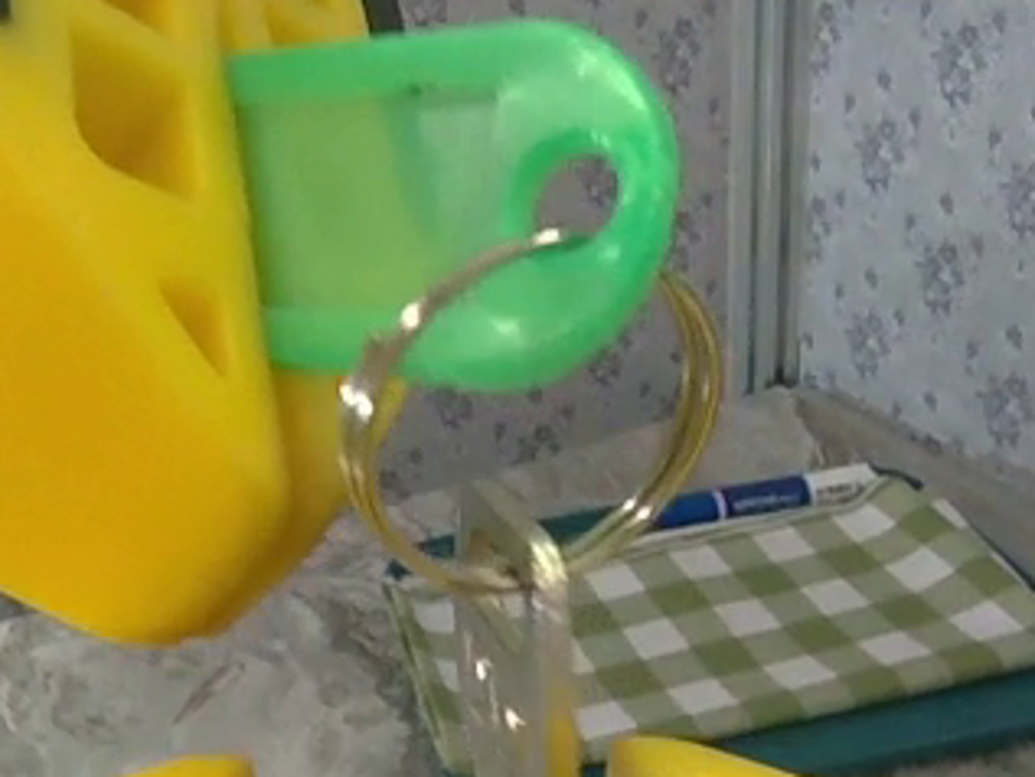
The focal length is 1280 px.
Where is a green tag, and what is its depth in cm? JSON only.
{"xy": [432, 210], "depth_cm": 7.8}
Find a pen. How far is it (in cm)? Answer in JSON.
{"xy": [759, 494], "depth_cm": 71.1}
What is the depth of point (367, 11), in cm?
11.5
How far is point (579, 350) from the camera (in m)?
0.070
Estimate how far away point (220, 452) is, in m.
0.075
